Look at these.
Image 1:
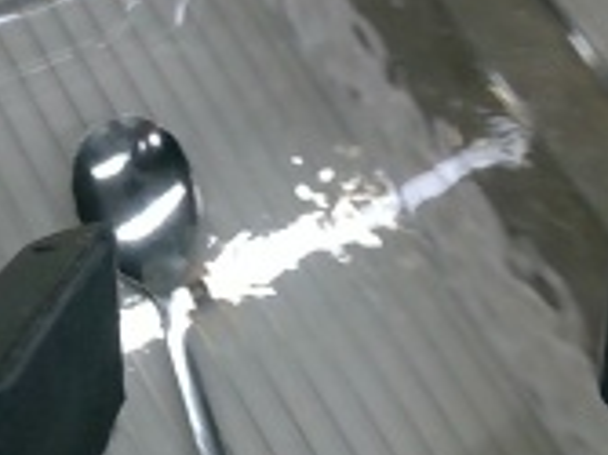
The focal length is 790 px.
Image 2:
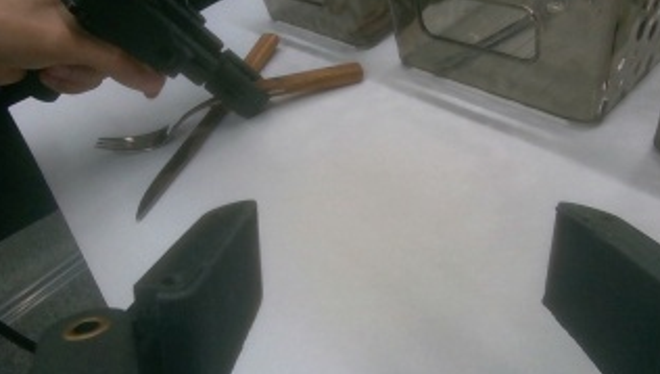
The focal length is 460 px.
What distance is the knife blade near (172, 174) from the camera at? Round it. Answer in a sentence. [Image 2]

The knife blade near (172, 174) has a depth from the camera of 12 inches.

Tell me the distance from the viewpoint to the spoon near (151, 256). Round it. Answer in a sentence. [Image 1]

The z-distance from the camera to the spoon near (151, 256) is 9 inches.

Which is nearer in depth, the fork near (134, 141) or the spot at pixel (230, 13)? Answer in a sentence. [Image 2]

Checking the fork near (134, 141) against the spot at pixel (230, 13), the one with less depth is the fork near (134, 141).

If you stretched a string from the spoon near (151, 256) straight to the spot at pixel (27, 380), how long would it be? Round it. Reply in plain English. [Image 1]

Straight-line distance, the spoon near (151, 256) to the spot at pixel (27, 380): 6 inches.

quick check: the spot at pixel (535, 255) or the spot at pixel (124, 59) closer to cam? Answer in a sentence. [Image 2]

The spot at pixel (535, 255) and the spot at pixel (124, 59) differ in depth, and the closer of them is the spot at pixel (535, 255).

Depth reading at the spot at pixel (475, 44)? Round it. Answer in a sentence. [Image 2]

Looking through the camera, the spot at pixel (475, 44) is about 10 inches away.

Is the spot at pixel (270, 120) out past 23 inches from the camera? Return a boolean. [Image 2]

false

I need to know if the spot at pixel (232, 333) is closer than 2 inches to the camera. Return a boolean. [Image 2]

false

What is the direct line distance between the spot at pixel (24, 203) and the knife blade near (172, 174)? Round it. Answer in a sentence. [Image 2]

The vector from the spot at pixel (24, 203) to the knife blade near (172, 174) has a length of 48 inches.

